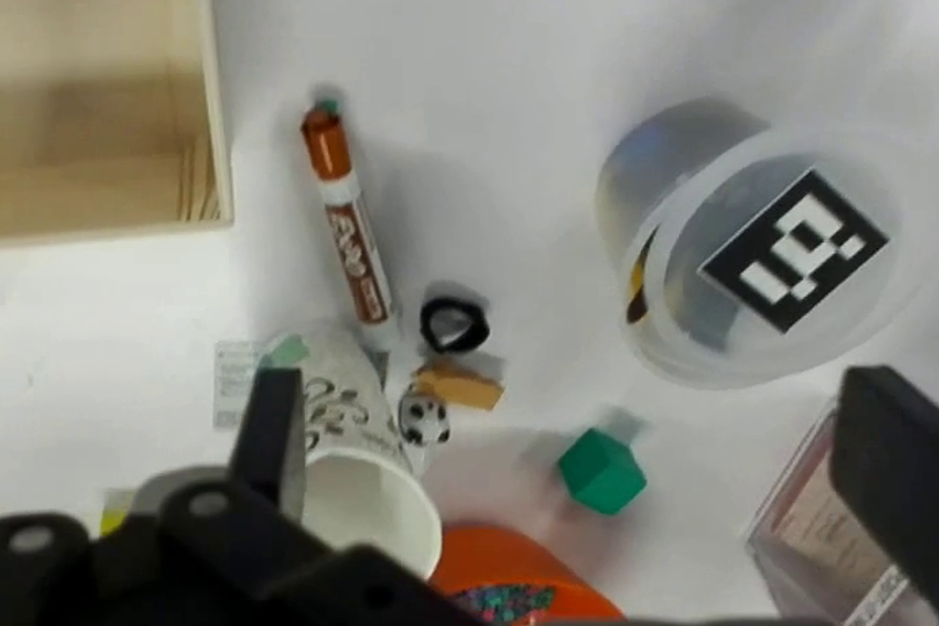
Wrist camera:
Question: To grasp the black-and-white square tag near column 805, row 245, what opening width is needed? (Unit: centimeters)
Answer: Somewhere near 5.6 centimeters.

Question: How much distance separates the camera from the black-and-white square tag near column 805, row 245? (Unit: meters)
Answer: Close to 0.398 meters.

